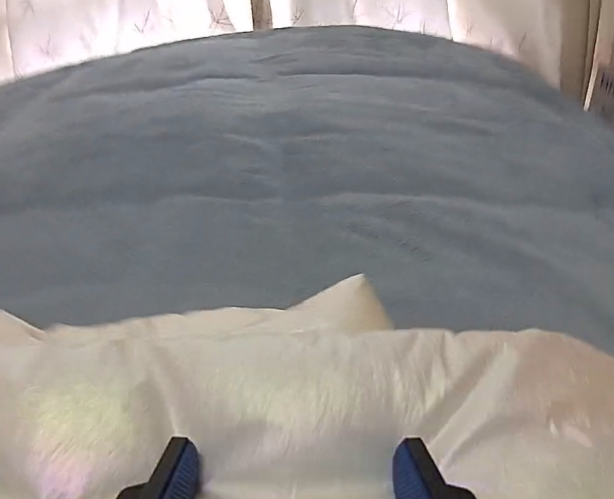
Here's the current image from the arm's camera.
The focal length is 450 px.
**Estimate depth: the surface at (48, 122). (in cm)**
The camera is separated from the surface at (48, 122) by 54.2 centimetres.

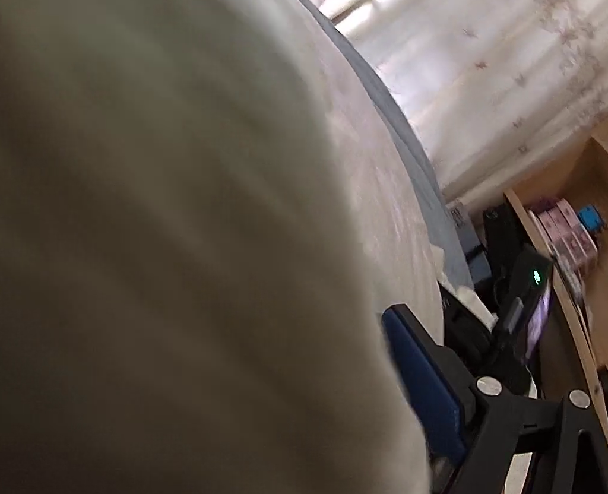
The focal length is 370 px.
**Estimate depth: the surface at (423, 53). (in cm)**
The camera is separated from the surface at (423, 53) by 106.5 centimetres.

